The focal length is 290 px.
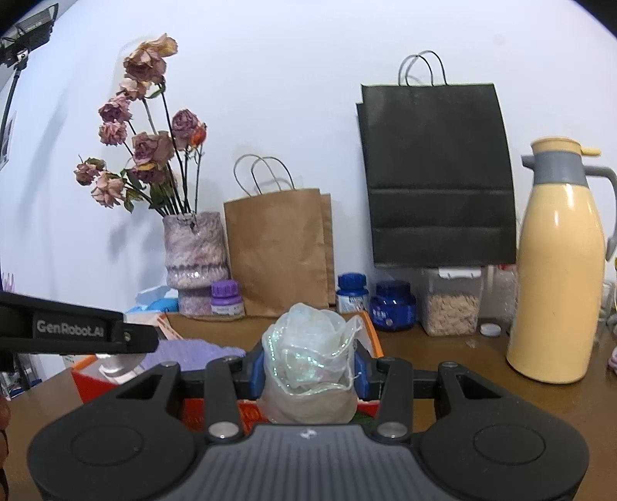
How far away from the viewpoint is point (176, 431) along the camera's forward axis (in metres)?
0.05

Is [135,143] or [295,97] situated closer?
[135,143]

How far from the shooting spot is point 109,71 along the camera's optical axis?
60.0 centimetres

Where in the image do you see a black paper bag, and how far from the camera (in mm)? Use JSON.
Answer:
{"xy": [438, 174], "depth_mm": 405}

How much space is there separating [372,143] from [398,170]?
6.2 centimetres

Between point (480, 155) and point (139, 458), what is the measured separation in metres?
0.52

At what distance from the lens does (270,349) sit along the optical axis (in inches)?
4.46

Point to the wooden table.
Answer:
[441,356]

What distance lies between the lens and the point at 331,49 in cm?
48.1

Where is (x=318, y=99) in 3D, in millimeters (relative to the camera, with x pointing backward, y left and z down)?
(-515, -20, -374)

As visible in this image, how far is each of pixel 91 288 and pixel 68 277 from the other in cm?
17.3

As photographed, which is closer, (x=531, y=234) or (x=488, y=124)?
(x=531, y=234)

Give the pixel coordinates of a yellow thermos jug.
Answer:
(557,269)

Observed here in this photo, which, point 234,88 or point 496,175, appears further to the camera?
point 234,88

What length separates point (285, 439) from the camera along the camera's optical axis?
5.3cm

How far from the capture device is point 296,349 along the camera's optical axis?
0.11 metres

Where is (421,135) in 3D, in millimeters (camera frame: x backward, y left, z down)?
(-402, -183, -233)

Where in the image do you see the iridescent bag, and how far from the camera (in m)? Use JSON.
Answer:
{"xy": [308, 359], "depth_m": 0.108}

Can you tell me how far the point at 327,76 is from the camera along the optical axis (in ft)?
1.64

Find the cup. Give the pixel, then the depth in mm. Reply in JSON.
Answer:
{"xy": [113, 365], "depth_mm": 233}

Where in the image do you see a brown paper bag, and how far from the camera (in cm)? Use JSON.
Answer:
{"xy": [277, 247], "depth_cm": 51.5}

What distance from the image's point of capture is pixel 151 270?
0.68 meters

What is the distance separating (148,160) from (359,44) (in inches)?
19.62
